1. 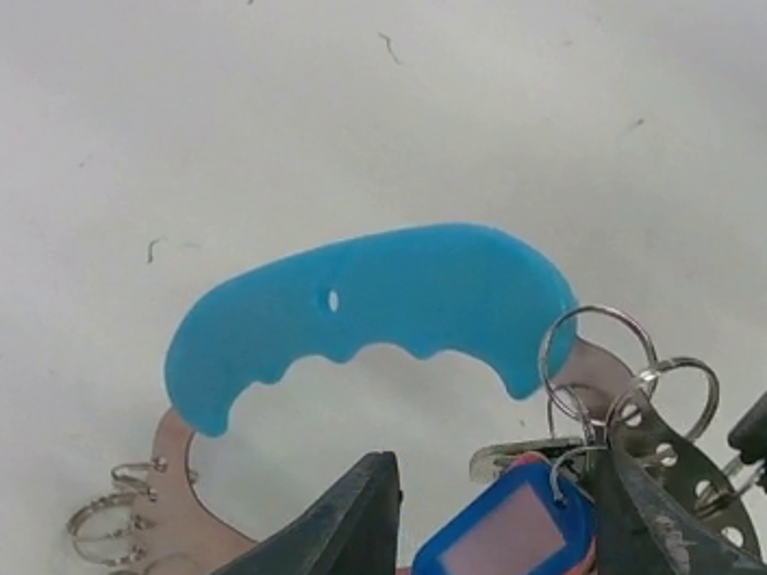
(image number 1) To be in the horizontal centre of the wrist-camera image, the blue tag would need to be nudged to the left.
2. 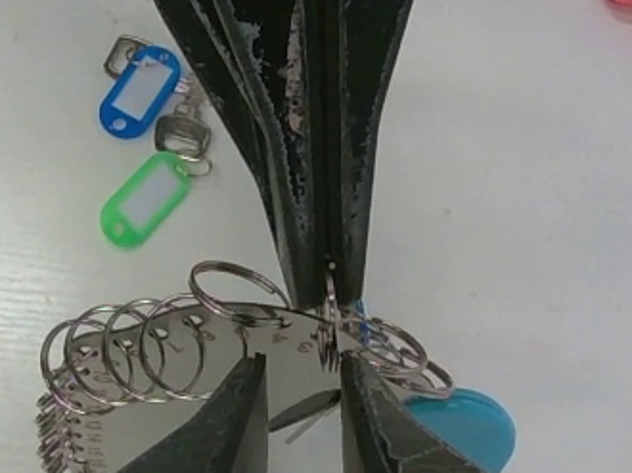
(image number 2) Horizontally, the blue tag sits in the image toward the left.
